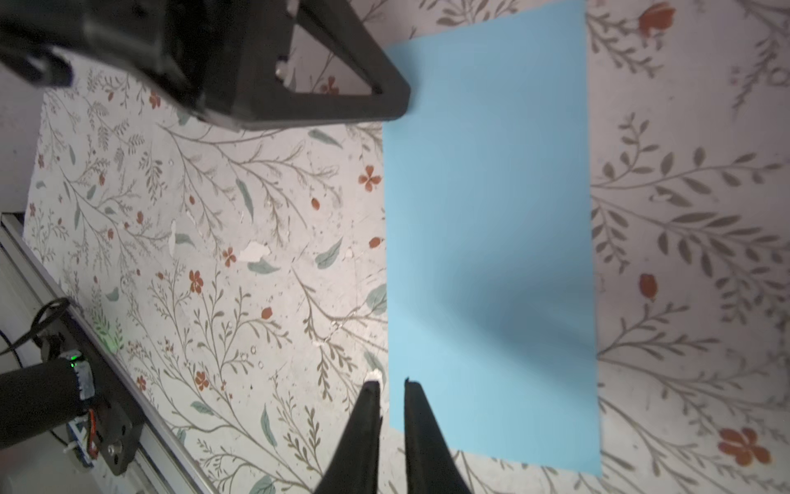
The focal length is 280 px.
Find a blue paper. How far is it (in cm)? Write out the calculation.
Position in the image: (492, 282)
Endpoints: (387, 244), (590, 237)
Size in pixels = √((590 - 387)² + (244 - 237)²) = 203 px
True size ≈ 9.9 cm
Depth = focal length · true size / size in pixels = 280 · 9.9 / 203 = 13.7 cm
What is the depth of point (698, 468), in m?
0.110
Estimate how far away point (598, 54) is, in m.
0.121
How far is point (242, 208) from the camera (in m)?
0.209
